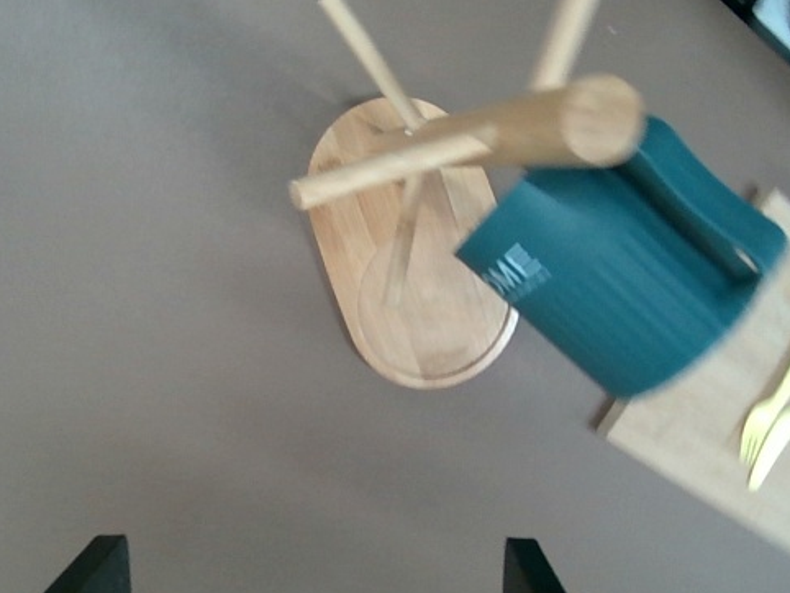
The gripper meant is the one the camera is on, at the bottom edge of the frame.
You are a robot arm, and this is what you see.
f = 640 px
(1) If I wanted my jaws lined up with the cup at (612,287), how far would I slide sideways, in inches? A rough figure will do.
Solution: Something like 4 inches right.
(2) how far up or down should you move the gripper, in its own frame, to line up on the cup at (612,287), in inches? A rough figure will do.
Solution: You need 3 inches up.
(3) Along the approach direction, how far is the cup at (612,287) past the fingertips, in inches? A rough figure will do.
Solution: Something like 3 inches.
